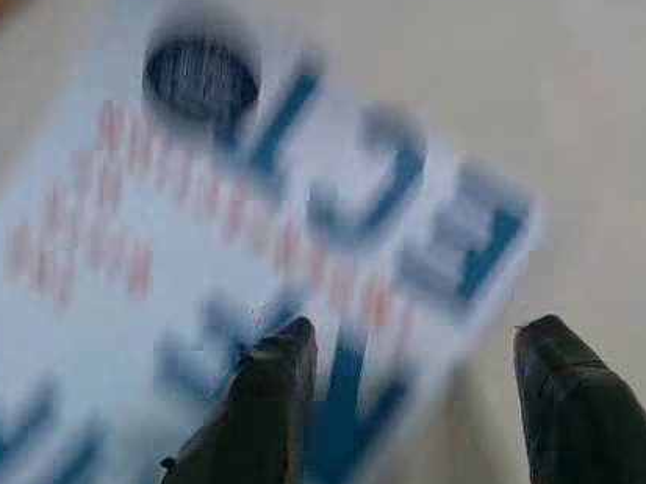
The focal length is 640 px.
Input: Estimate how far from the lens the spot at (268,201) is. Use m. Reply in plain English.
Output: I'd say 0.163m.
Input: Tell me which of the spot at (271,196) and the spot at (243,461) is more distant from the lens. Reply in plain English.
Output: The spot at (271,196), by depth.
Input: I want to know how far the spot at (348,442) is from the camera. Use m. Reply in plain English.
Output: 0.130m from the camera.
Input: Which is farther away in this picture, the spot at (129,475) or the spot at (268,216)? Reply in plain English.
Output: The spot at (268,216) is the farther one.
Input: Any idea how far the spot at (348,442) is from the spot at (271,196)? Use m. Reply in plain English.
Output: Around 0.066m, point to point.
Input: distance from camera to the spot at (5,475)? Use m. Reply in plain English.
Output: 0.145m, roughly.
